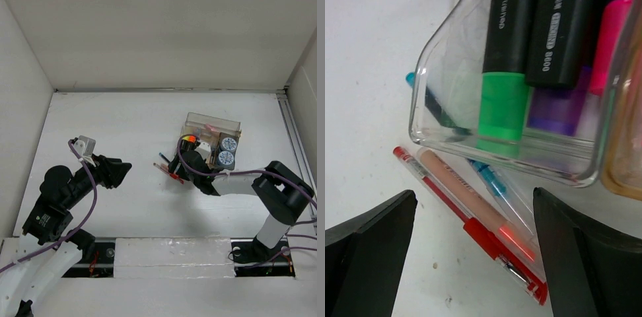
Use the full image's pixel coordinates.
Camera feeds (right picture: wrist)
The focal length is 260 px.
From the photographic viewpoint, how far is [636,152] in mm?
81

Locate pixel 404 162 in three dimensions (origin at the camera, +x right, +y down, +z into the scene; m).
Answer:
(-0.064, 0.003, 0.209)

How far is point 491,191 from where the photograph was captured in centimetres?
16.8

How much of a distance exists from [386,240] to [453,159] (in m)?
0.087

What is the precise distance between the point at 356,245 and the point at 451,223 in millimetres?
110

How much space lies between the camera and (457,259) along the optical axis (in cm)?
18.6

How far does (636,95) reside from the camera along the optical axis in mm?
88

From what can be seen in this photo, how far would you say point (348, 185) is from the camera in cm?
25.3

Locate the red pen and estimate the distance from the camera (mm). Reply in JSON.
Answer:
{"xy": [470, 227], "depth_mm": 170}

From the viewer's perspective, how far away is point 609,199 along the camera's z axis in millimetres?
132

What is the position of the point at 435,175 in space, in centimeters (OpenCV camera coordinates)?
(-3.4, 1.2, 18.8)

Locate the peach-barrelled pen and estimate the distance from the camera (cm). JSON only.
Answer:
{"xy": [459, 188], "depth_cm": 17.6}

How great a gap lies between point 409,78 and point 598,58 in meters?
0.139

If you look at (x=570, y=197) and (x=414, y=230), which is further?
(x=414, y=230)

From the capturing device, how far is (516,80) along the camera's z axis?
123mm

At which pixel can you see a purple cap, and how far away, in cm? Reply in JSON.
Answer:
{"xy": [558, 109], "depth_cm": 12.2}

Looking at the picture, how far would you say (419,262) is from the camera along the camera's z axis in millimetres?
207

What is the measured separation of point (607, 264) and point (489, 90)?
0.095 meters

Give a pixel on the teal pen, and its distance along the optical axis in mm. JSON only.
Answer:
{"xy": [492, 181], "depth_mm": 165}

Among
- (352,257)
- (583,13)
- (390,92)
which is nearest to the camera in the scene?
(352,257)

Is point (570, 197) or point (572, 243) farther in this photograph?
point (570, 197)
